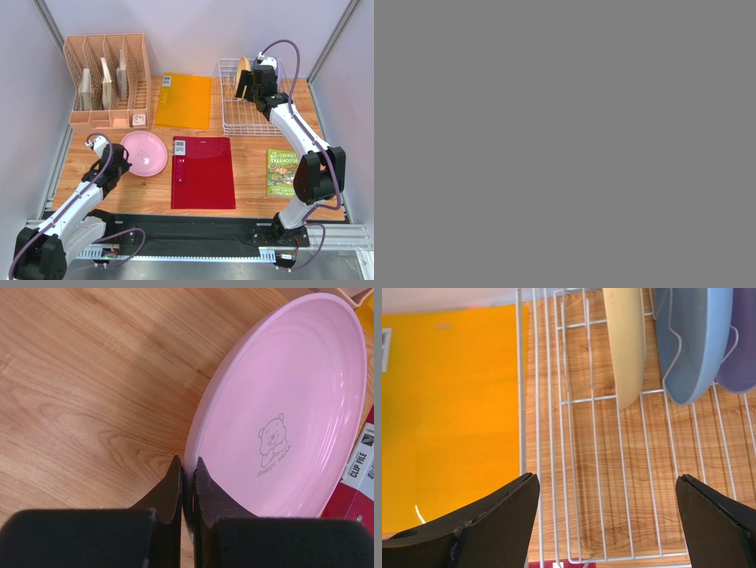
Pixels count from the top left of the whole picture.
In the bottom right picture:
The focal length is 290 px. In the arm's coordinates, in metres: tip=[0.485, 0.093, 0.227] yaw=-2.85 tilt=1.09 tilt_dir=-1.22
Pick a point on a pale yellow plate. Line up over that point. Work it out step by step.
Pale yellow plate: at (626, 341)
Spot straight below the gripper: (629, 495)
Gap right in the picture: about 0.011 m
Gap up in the picture: about 0.106 m
Picture right, in the arm's axes = (cos(yaw), sin(yaw)) = (cos(-2.85), sin(-2.85)) = (-0.958, -0.287)
Picture up, in the arm's axes = (-sin(yaw), cos(yaw)) = (0.287, -0.958)
Move = gap right * picture right + gap up * picture up = 0.011 * (-0.958, -0.287) + 0.106 * (0.287, -0.958) = (0.020, -0.105) m
Goal = tip + move = (0.485, 0.093) + (0.020, -0.105) = (0.505, -0.012) m
Length of the move = sqrt(0.020^2 + (-0.105)^2) = 0.107 m
Lined up before moving (within 0.02 m)? 0.107 >= 0.02, so no
